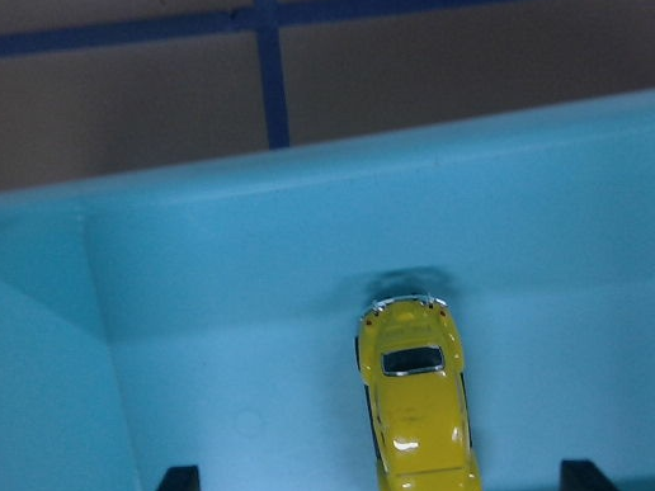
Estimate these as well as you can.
Is distance camera to point column 100, row 476 smaller than 20 in?
A: Yes
B: No
A
Guess how far point column 43, row 47 is from the lens.
A: 10.8 in
B: 2.4 in
C: 22.7 in
D: 5.1 in
A
Measure how far point column 243, row 78 and point column 557, row 64 are from each other.
A: 9.4 in
B: 5.5 in
B
how far away is point column 46, row 38 from the camera in this shot
A: 3.1 in
B: 10.7 in
C: 5.8 in
D: 1.7 in
B
How much distance separates the camera from point column 357, row 5?
A: 5.4 in
B: 10.3 in
B
